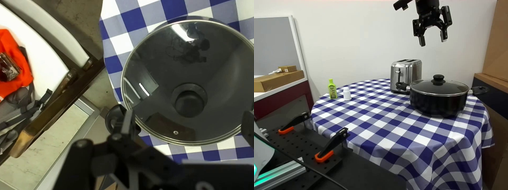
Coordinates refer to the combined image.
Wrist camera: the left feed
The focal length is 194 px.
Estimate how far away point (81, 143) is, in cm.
10.6
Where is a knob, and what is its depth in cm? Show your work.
Location: (189, 104)
Endpoints: (178, 96), (200, 113)
Size in the image = sqrt((200 - 178)**2 + (113 - 96)**2) = 28 px
Physical size ~ 4.4 cm
Distance from the camera = focal length * physical size / size in the image = 194 * 4.4 / 28 = 30.5 cm
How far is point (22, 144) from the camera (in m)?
0.645
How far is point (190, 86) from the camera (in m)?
0.309
